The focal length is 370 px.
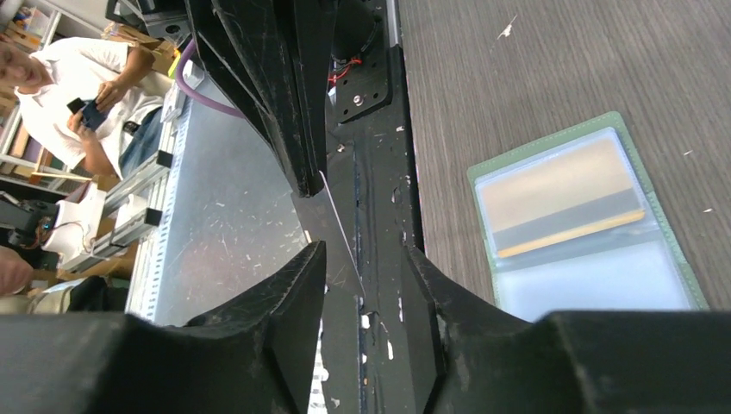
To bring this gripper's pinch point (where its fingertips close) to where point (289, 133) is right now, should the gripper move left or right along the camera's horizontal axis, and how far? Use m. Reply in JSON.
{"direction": "left", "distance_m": 0.027}

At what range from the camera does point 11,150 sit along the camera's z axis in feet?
9.508

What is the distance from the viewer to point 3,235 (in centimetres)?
77.5

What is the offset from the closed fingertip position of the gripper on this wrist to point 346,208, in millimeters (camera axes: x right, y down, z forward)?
(-18, -17, 217)

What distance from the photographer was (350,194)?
367 mm

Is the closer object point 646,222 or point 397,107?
point 646,222

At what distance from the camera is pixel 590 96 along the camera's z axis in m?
0.251

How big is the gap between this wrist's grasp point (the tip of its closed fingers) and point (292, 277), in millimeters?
50

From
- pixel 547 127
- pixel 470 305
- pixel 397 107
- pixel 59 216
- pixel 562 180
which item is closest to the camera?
pixel 470 305

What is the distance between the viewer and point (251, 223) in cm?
46.4

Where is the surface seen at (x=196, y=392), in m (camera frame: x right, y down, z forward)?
(-0.022, 0.023, 0.047)

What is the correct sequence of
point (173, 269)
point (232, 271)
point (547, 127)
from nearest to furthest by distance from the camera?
1. point (547, 127)
2. point (232, 271)
3. point (173, 269)

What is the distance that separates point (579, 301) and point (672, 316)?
0.208 m

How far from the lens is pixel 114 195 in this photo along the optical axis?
2.588 feet

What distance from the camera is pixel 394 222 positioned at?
326 mm

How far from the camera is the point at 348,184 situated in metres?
0.373

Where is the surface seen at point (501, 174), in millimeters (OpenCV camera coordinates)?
(96, -24, 266)

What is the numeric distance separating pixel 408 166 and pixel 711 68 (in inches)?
8.14

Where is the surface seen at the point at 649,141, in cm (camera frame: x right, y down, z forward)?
(16.9, -4.0, 22.2)

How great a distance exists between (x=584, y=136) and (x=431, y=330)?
0.696 ft

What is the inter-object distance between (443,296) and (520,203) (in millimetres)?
183

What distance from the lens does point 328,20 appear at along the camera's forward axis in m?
0.130

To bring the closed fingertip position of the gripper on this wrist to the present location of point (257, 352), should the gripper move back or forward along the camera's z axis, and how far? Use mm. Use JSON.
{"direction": "back", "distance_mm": 89}

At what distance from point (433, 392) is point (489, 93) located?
0.275 metres

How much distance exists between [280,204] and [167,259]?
11.04 inches

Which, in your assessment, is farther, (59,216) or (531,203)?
(59,216)
